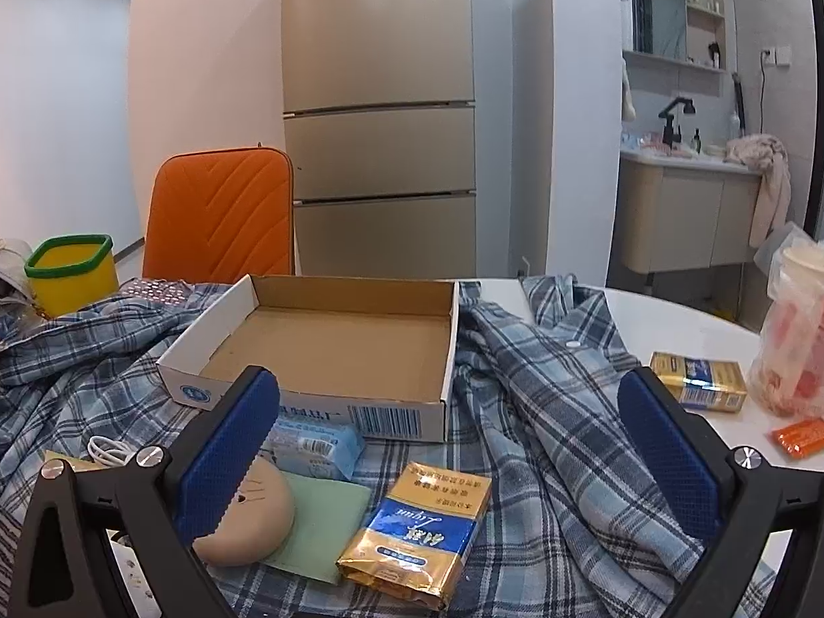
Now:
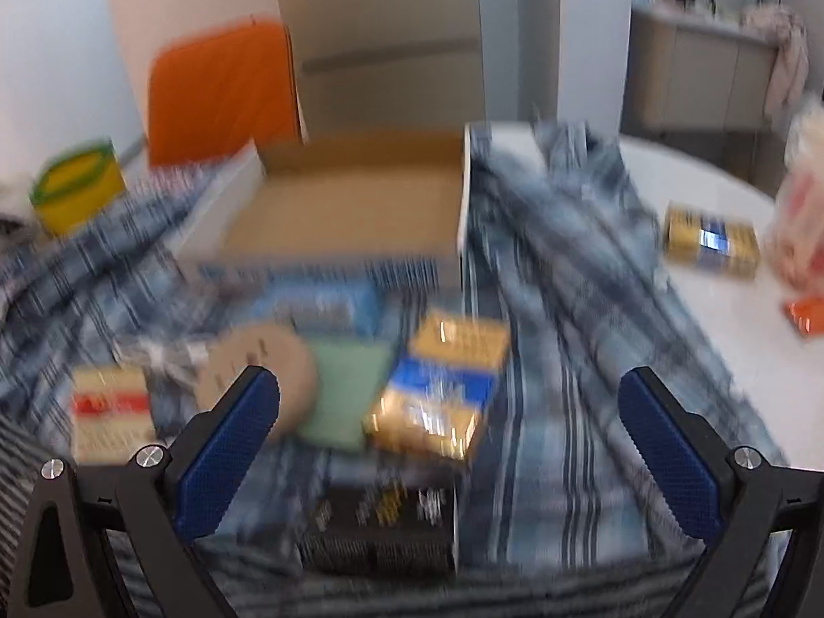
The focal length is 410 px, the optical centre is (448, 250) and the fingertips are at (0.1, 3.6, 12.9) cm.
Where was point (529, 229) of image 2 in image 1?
[514, 380]
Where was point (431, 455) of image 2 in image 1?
[406, 591]
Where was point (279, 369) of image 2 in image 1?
[256, 498]
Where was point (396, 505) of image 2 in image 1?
out of view
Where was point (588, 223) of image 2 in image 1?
[573, 373]
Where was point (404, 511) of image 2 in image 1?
out of view
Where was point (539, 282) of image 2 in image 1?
[522, 432]
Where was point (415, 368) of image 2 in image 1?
[394, 510]
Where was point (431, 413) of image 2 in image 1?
[408, 552]
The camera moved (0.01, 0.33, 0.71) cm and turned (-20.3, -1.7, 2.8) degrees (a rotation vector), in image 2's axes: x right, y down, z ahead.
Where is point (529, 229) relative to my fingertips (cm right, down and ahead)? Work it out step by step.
In image 1: (514, 380)
Lens distortion: small
Corrected for the turn = (514, 380) rotated by (20.3, 1.7, -2.8) degrees = (526, 227)
Disparity in x = 526 - 529 = -3 px, too small to triangulate
Depth by eye: about 29.7 cm
Right of the camera = (x - centre x) * depth / focal length = (529 - 448) * 29.7 / 410 = 5.9 cm
Down from the camera = (y - centre y) * depth / focal length = (229 - 250) * 29.7 / 410 = -1.5 cm
From the fingertips = (right, down, depth) - fingertips = (5.9, -1.5, 29.7) - (0.1, 3.6, 12.9) = (5.8, -5.1, 16.8) cm
Would closing now pinch that exact spot? no
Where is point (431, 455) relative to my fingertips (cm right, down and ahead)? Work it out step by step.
In image 1: (406, 591)
Lens distortion: too large to triangulate
Depth by eye: about 18.2 cm
Right of the camera: about -0.9 cm
Down from the camera: about 10.0 cm
From the fingertips = (right, down, depth) - fingertips = (-0.9, 10.0, 18.2) - (0.1, 3.6, 12.9) = (-1.0, 6.4, 5.3) cm
Would closing now pinch that exact spot? no
